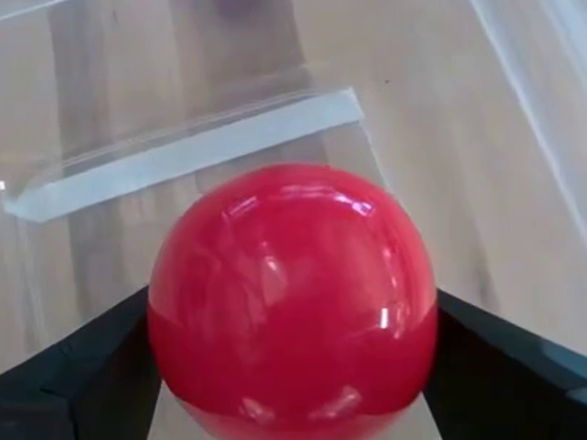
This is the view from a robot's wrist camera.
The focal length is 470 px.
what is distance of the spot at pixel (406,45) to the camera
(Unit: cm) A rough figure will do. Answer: 16 centimetres or so.
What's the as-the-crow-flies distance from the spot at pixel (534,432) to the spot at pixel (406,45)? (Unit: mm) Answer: roughly 127 millimetres
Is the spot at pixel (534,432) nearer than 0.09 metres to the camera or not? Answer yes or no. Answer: yes
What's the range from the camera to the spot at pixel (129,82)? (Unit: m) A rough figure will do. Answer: I'd estimate 0.15 metres.
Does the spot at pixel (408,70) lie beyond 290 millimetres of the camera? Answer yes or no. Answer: no
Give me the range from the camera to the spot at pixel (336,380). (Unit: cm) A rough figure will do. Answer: Close to 7 centimetres.
